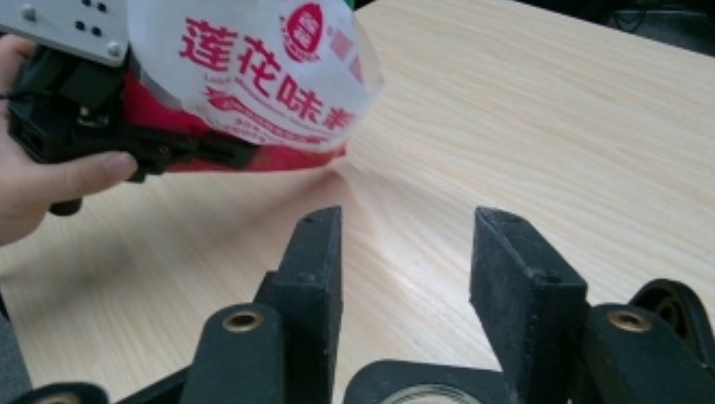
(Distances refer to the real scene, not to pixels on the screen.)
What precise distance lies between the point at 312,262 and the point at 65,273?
0.365m

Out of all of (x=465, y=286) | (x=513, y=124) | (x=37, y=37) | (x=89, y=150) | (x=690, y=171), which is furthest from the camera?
(x=513, y=124)

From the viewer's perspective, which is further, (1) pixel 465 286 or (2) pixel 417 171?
(2) pixel 417 171

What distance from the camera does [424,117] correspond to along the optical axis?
43.7 cm

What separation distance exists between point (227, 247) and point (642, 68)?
0.413 metres

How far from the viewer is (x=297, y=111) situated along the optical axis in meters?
0.246

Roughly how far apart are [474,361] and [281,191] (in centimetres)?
20.9

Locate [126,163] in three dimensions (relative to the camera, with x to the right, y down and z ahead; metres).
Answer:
(-0.130, -0.022, 0.268)

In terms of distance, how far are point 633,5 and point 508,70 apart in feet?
5.357

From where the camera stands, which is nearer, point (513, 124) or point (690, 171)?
point (690, 171)

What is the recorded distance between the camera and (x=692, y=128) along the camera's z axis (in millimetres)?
376

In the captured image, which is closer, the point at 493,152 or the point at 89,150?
the point at 89,150

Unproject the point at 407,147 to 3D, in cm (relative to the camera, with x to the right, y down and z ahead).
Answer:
(4.4, -4.7, 41.1)

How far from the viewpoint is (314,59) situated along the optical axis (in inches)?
8.91

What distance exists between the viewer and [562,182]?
0.356 m

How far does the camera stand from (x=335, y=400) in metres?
0.266

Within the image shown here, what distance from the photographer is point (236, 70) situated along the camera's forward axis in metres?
0.223

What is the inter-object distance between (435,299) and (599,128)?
0.713ft

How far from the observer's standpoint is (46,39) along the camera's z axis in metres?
0.213

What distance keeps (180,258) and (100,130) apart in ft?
0.431

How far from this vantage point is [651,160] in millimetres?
358

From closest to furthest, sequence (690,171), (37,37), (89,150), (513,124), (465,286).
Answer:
(37,37) < (89,150) < (465,286) < (690,171) < (513,124)

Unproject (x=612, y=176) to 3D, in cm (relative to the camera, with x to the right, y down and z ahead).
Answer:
(19.5, -2.0, 35.3)
